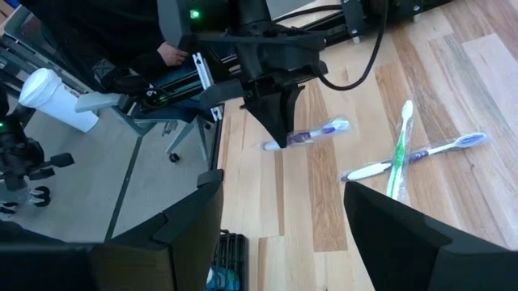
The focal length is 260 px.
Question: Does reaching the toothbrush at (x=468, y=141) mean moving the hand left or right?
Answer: right

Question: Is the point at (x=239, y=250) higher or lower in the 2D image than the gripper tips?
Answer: lower

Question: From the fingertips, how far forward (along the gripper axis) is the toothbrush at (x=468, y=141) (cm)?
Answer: 22.6

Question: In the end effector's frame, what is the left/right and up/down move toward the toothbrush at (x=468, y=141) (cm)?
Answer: right: 26.2; down: 5.7

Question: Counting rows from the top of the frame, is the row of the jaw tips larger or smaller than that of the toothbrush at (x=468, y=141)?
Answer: larger

